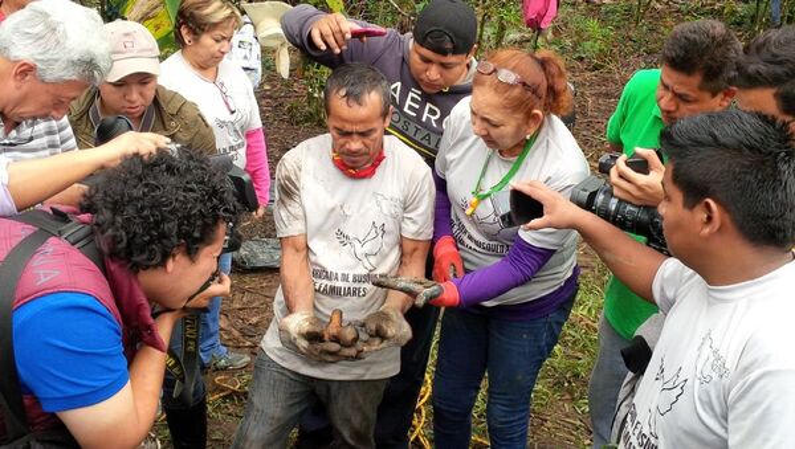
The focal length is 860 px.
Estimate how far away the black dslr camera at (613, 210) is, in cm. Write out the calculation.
Endpoints: (569, 197), (669, 254)
Actual size ≈ 33.9 cm
Apparent size = √((669 − 569)² + (254 − 197)²) = 115 px
Distance = focal length × actual size / apparent size = 860 × 33.9 / 115 = 253.5 cm
